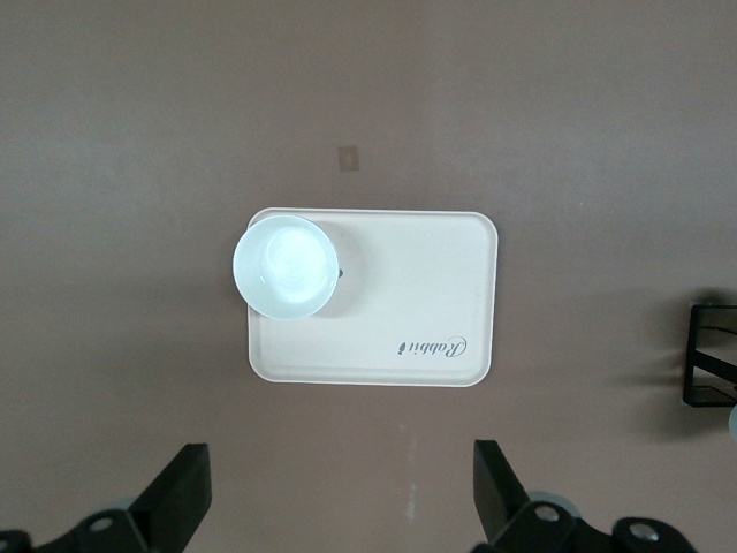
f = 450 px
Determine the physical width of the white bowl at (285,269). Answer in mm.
It's about 120 millimetres across.
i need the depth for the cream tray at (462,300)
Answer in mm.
It's 559 millimetres away.
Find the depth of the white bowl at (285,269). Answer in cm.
54.2 centimetres or so.
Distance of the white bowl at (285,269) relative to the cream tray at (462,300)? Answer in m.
Straight line: 0.222 metres.
